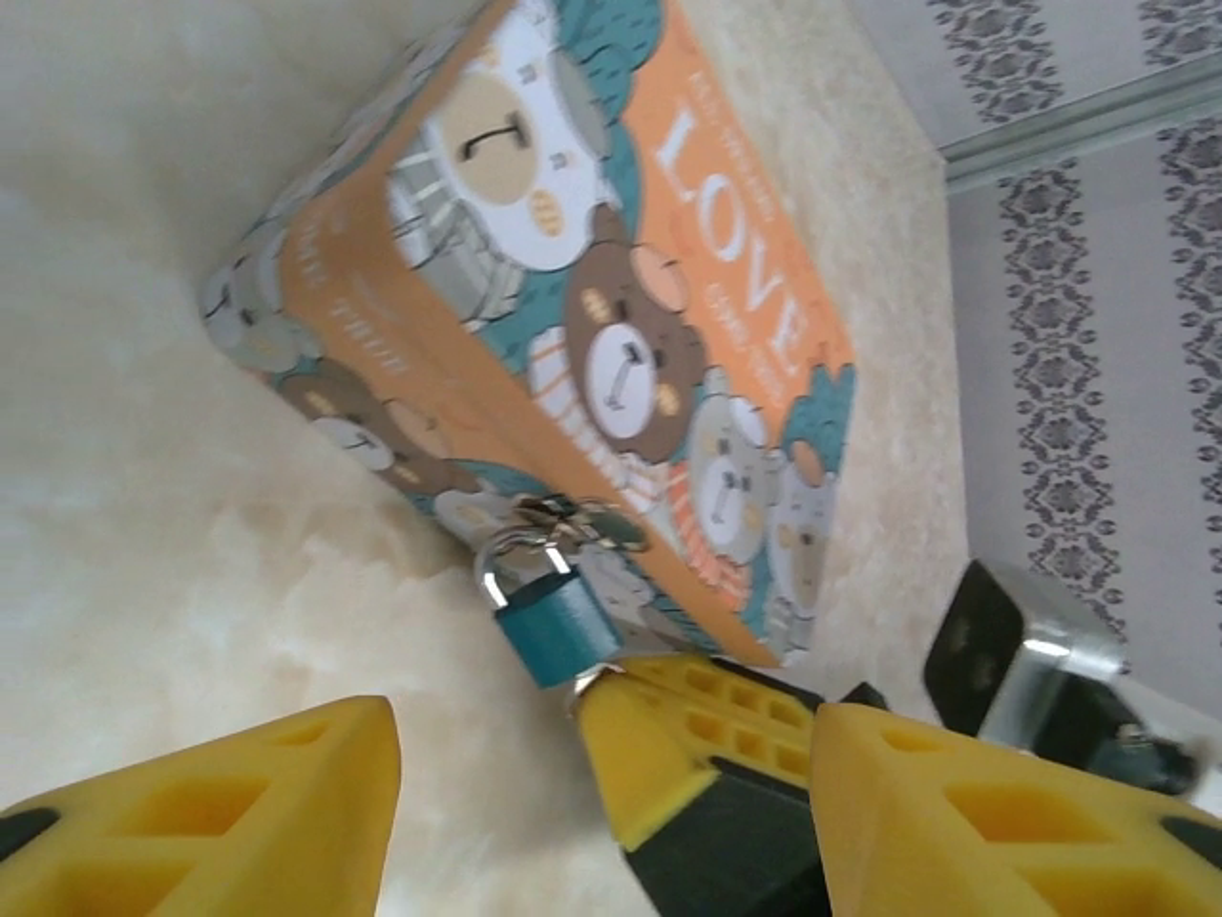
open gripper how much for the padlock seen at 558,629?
approximately 0.9 inches
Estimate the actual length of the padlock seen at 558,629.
approximately 1.6 inches
